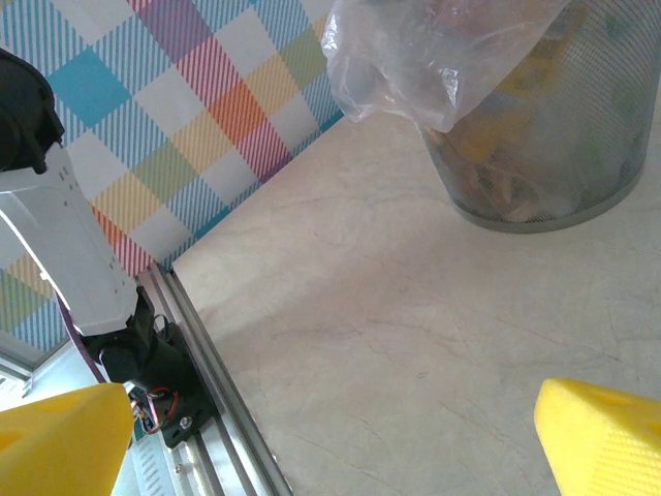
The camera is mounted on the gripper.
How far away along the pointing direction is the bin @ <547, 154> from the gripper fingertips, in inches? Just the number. 11.5
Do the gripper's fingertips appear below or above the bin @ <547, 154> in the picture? below
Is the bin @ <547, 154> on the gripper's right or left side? right
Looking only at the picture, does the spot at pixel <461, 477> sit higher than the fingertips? no
